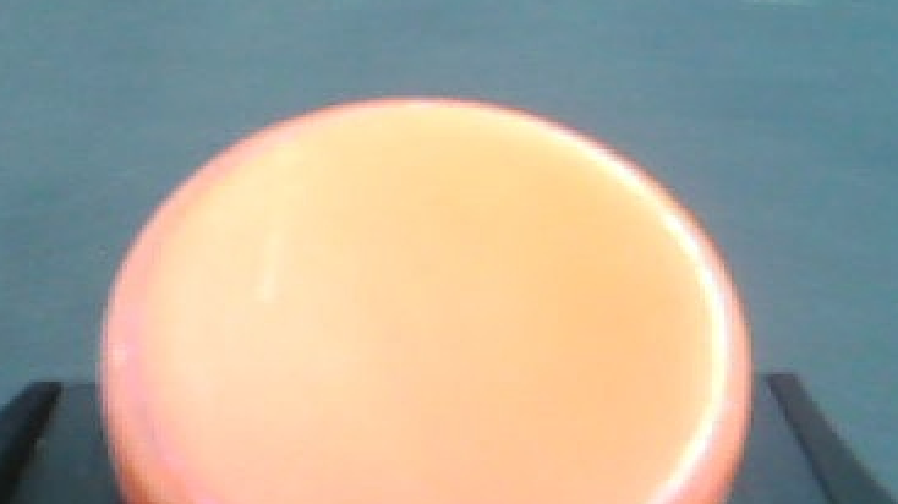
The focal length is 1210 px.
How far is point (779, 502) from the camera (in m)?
0.091
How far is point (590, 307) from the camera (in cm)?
9.0
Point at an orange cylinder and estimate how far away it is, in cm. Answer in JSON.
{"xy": [424, 375], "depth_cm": 8.5}
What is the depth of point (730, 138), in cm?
37.7
